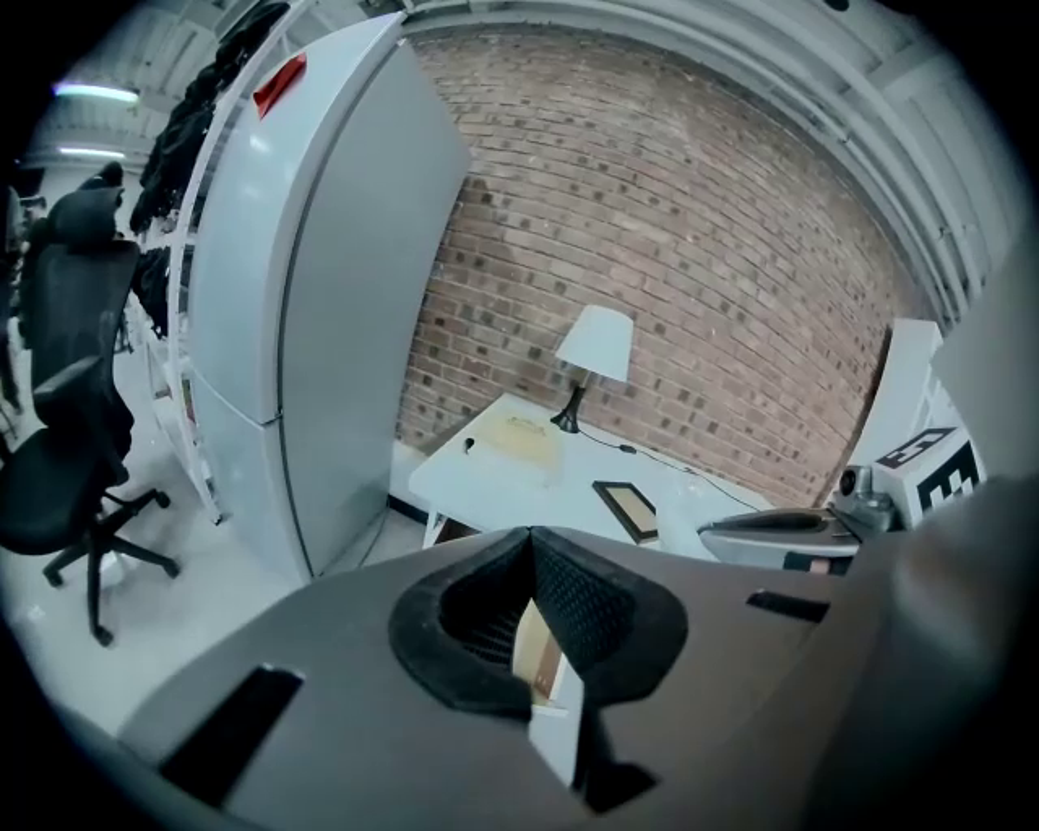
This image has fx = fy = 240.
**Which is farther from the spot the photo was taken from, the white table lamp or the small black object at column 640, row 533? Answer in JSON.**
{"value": "white table lamp"}

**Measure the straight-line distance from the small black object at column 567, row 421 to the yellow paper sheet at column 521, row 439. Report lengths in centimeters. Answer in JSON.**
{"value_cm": 29.5}

